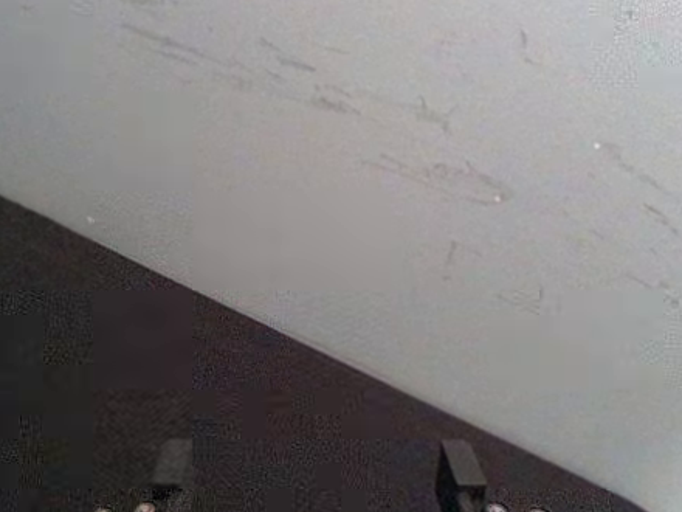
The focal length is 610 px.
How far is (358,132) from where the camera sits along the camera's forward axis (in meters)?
0.40

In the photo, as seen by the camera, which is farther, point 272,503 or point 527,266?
point 527,266

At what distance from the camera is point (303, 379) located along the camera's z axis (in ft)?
1.31

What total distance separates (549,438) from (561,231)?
15.5 cm

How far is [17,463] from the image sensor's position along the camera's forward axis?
27.0 centimetres

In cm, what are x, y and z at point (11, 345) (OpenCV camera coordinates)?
(-18.5, 5.0, 32.6)

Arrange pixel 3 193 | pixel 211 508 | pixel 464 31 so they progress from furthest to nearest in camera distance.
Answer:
pixel 3 193
pixel 464 31
pixel 211 508

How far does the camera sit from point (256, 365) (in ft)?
1.29

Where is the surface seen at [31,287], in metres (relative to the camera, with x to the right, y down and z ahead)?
(-0.197, 0.020, 0.372)

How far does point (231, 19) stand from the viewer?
0.39 metres

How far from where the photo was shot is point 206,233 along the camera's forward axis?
1.454 ft

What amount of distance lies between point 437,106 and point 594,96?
0.09 m

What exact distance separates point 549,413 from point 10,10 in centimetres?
47.5

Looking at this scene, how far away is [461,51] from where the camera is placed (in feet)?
1.21

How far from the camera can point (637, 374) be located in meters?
0.42

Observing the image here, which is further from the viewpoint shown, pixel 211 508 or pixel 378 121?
pixel 378 121

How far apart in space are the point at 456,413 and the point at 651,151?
218 mm

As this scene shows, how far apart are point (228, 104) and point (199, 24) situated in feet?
0.18

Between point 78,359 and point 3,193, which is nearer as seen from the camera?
point 78,359

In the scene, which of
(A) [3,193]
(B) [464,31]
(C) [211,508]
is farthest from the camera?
(A) [3,193]

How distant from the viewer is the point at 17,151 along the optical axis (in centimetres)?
45.0

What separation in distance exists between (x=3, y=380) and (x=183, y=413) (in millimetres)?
97

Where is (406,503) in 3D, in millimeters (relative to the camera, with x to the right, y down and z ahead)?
(37, 139, 344)
